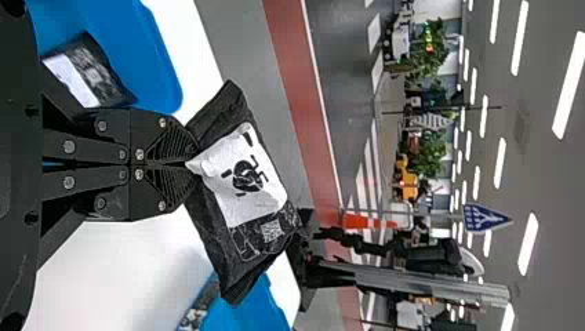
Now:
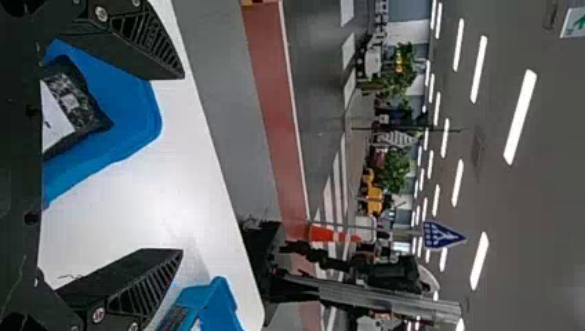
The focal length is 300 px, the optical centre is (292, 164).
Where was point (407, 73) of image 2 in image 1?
[438, 51]
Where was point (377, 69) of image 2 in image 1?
[405, 50]
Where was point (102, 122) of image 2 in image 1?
[126, 96]
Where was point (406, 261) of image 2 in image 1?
[445, 243]
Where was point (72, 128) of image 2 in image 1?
[96, 101]
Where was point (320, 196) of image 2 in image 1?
[353, 183]
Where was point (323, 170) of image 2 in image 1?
[354, 157]
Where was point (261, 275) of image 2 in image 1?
[296, 262]
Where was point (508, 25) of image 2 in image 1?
out of view
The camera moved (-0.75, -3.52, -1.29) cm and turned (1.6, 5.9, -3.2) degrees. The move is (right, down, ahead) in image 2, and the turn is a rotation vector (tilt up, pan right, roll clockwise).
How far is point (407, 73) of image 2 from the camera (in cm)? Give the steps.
Match in image 1: (438, 51)
Lens distortion: small
Without the rotation = (438, 51) rotated by (-1.6, -5.9, 3.2) degrees = (406, 72)
Disparity in x = 406 - 407 = -1 px, too small to triangulate
Depth ~ 909.6 cm
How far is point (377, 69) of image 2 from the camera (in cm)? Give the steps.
Match in image 1: (405, 50)
Lens distortion: small
Without the rotation = (405, 50) rotated by (-1.6, -5.9, 3.2) degrees = (376, 68)
Disparity in x = 376 - 377 = -1 px, too small to triangulate
Depth ~ 873.6 cm
